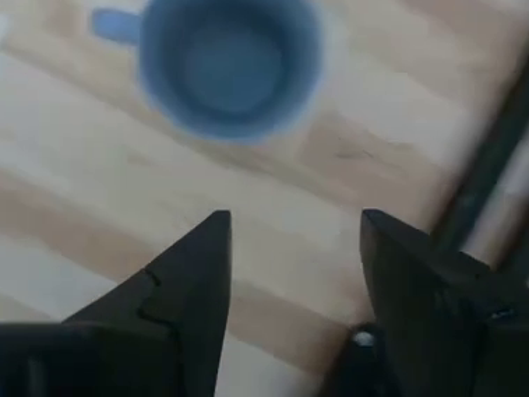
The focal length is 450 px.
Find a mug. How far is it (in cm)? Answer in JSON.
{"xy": [221, 34], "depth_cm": 29.9}
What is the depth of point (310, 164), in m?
0.32
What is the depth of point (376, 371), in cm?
30.5
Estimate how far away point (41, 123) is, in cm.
30.8
